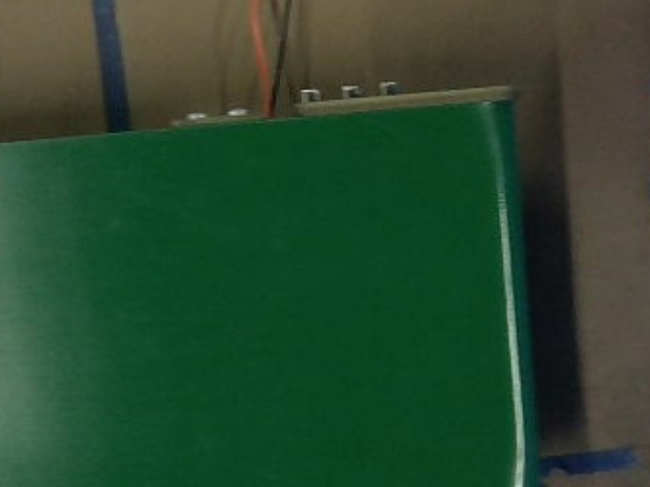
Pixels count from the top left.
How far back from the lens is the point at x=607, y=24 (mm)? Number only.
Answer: 398
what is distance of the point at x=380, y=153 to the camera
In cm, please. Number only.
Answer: 32.9
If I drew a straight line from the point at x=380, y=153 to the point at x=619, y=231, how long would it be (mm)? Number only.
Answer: 138
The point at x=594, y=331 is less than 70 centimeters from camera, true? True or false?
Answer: true
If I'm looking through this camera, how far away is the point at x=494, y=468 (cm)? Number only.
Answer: 34.1
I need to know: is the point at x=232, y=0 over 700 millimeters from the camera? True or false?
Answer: false
